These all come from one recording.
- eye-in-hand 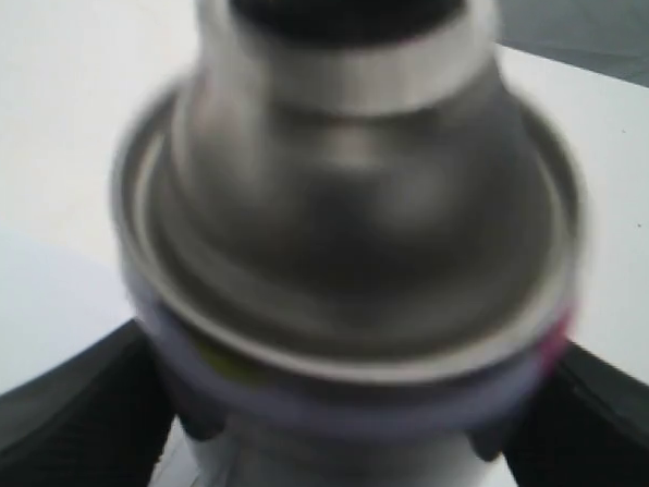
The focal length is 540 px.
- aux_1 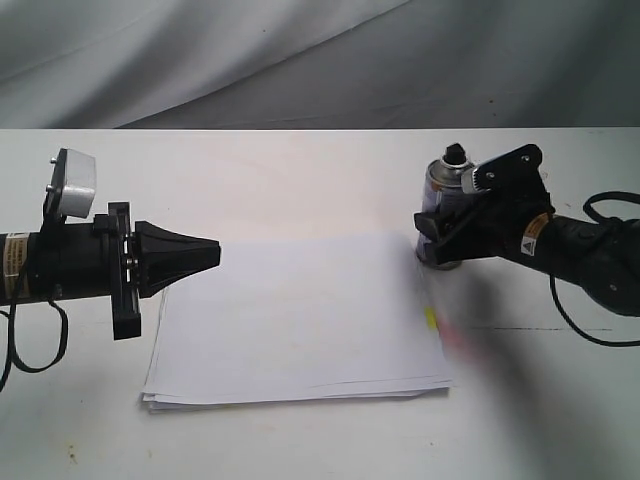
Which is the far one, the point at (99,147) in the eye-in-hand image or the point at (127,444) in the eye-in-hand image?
The point at (99,147) in the eye-in-hand image.
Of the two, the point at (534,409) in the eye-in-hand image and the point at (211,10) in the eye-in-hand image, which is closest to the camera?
The point at (534,409) in the eye-in-hand image.
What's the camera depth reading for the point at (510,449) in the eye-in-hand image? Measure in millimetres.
107 mm.
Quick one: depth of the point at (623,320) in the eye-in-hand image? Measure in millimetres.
212 mm.
